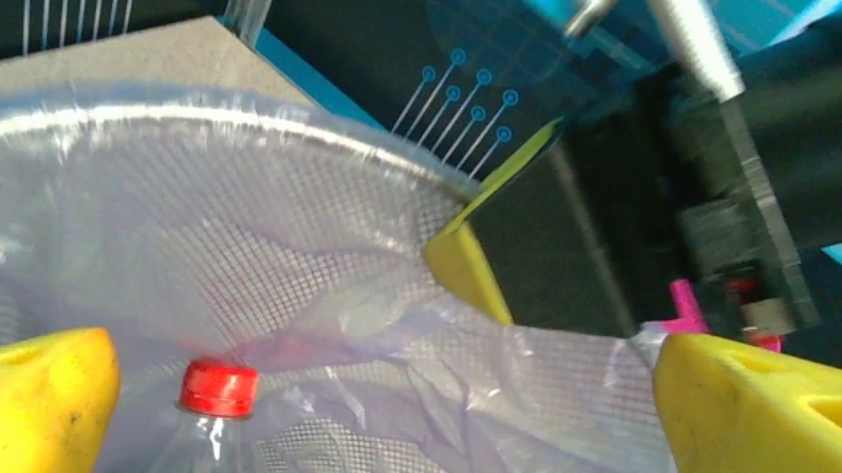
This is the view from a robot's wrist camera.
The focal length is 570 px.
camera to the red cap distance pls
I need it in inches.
8.7
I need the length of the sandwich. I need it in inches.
Not visible
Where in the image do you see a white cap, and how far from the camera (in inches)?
Not in this picture
